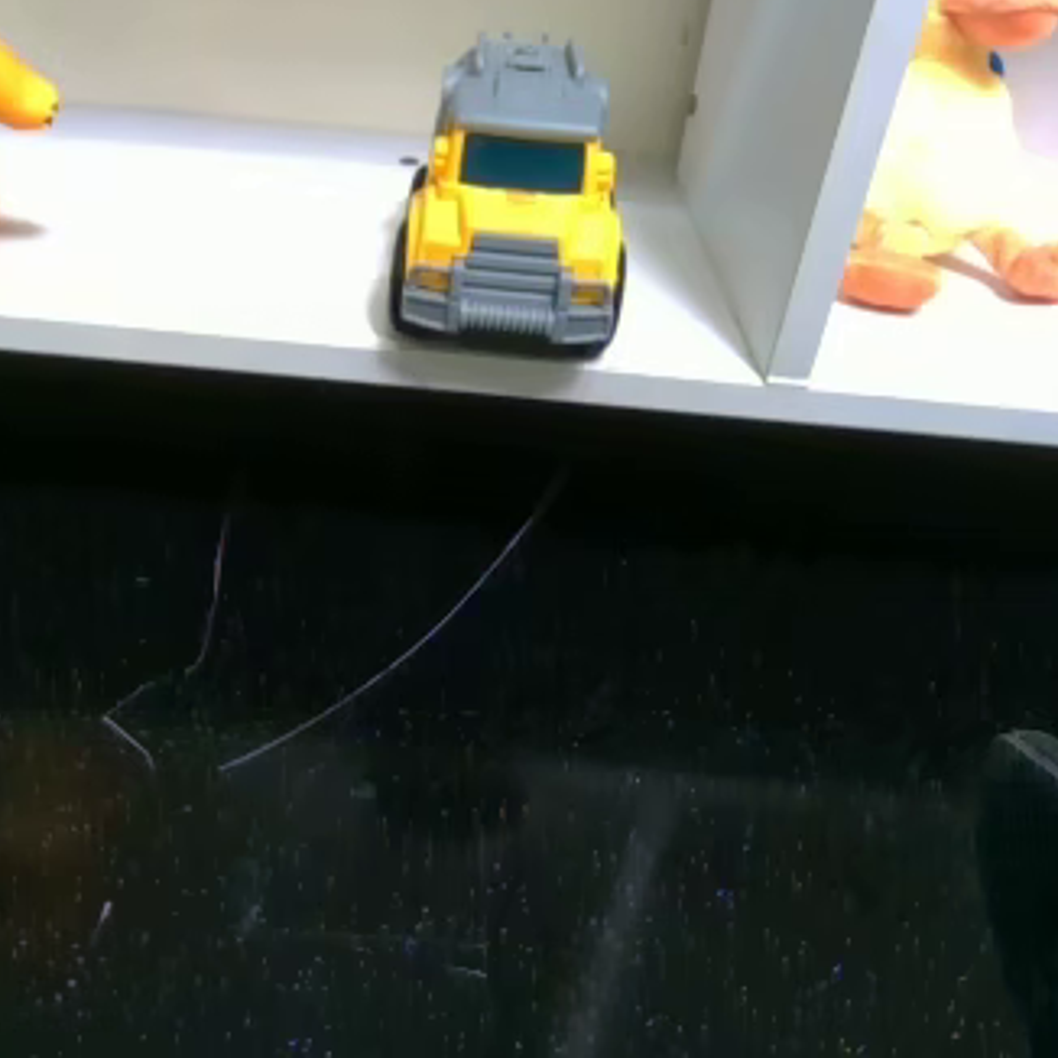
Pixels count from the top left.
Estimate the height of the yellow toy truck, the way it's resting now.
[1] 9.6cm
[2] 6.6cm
[2]
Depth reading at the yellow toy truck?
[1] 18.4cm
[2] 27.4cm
[2]
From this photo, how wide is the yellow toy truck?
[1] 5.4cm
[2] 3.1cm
[1]
